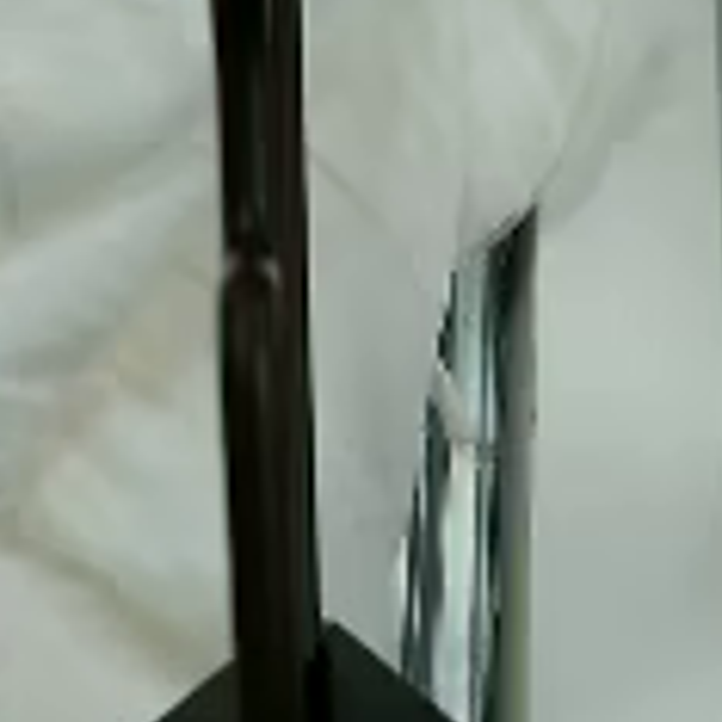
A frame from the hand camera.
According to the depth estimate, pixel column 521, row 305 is 15.5 in from the camera.
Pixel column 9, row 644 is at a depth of 10.8 in.
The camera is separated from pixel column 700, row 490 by 15.3 in.
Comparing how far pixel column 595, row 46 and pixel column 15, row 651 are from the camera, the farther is pixel column 595, row 46.
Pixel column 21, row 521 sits 11.1 in from the camera.
